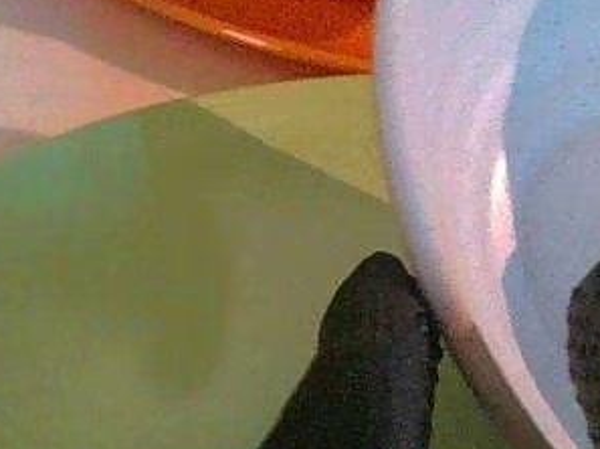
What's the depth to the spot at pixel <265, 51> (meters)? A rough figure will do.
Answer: 0.21m
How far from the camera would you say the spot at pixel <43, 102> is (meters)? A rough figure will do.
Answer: 0.19m
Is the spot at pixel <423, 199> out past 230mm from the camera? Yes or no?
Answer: no
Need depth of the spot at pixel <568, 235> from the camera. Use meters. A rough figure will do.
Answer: 0.14m
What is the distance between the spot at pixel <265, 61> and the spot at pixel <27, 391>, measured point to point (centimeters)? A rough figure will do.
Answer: 12cm
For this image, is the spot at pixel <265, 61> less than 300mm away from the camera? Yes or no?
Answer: yes
